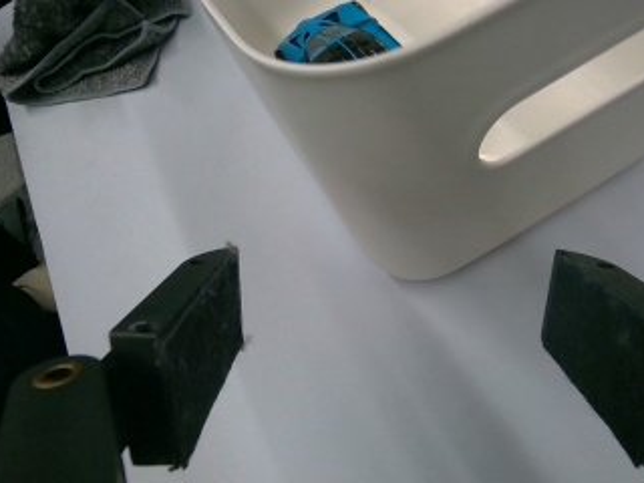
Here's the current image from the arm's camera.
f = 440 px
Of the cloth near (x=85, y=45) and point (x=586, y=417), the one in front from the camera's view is point (x=586, y=417).
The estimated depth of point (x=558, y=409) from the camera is 0.177m.
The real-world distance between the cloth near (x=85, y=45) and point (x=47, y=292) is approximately 0.225m.
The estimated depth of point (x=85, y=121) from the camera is 0.371m.
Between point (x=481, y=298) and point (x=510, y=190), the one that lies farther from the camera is point (x=481, y=298).
